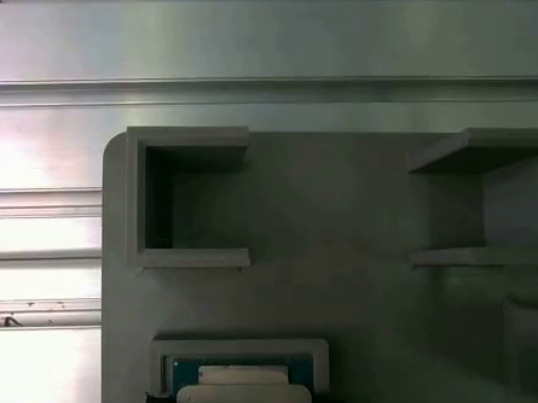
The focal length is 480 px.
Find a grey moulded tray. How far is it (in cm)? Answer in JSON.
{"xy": [508, 205], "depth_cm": 15.4}
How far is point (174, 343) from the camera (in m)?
0.153
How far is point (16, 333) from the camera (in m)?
0.169
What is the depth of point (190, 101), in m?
0.176
